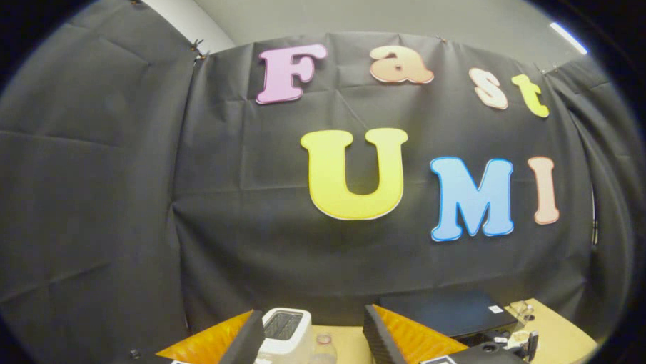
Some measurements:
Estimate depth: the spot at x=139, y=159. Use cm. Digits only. 56.7
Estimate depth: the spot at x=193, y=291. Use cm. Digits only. 69.8
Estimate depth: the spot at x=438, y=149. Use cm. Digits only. 71.6
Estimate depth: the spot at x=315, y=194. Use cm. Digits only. 72.6
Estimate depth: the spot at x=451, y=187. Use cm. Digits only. 69.0
